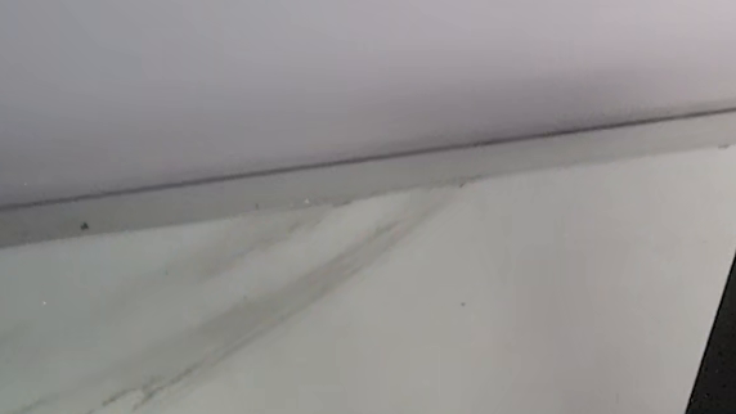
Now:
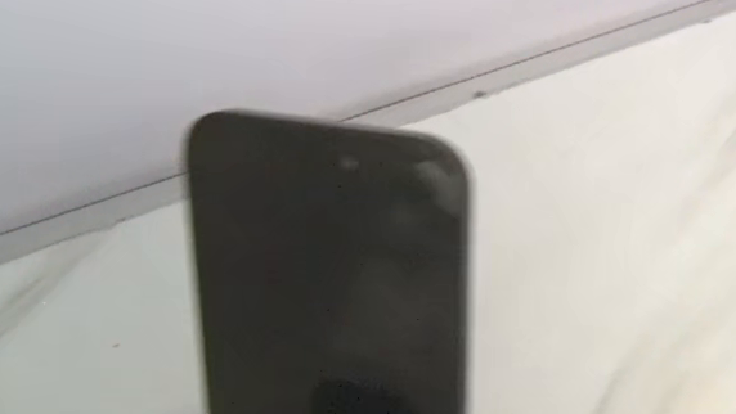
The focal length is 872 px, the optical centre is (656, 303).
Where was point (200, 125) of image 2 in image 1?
out of view
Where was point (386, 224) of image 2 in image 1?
out of view
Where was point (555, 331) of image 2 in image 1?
out of view
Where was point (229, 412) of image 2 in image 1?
out of view
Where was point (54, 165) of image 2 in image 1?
[417, 111]
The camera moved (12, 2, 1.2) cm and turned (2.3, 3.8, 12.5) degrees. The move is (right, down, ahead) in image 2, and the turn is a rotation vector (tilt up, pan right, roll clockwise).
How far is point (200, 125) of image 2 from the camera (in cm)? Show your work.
In image 1: out of view, so can't triangulate
Depth by eye ≈ 20.8 cm
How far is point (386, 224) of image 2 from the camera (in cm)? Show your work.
In image 1: out of view, so can't triangulate
Depth by eye ≈ 20.8 cm
